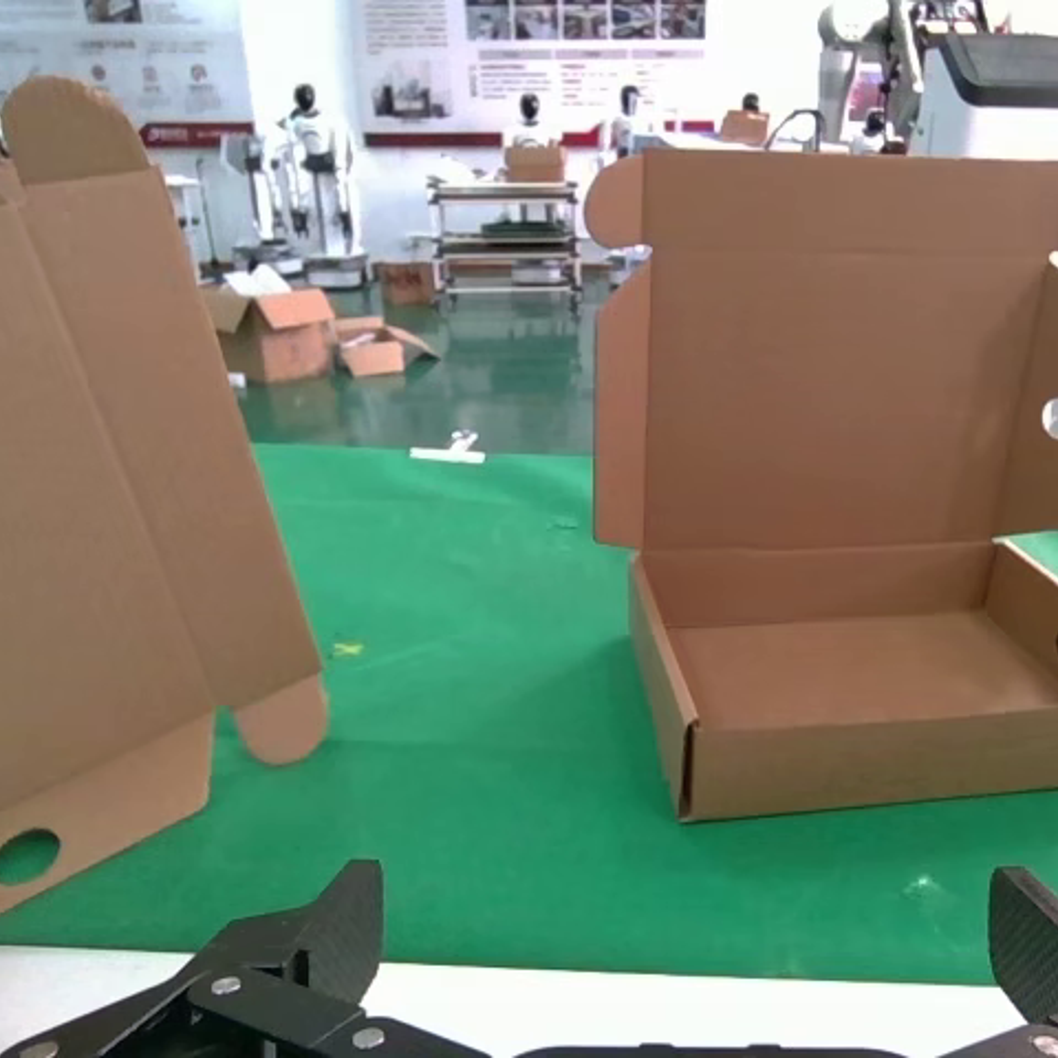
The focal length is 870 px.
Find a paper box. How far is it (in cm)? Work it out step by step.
Position in the image: (272, 331)
Opposite edges: (267, 382), (269, 296)
Apparent size = sqrt((269 - 267)^2 + (382 - 296)^2) = 86 px
Actual size ≈ 30.0 cm
Distance = focal length * actual size / apparent size = 870 * 30.0 / 86 = 303.5 cm
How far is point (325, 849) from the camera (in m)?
0.348
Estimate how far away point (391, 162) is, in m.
4.857
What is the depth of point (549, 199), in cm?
447.0
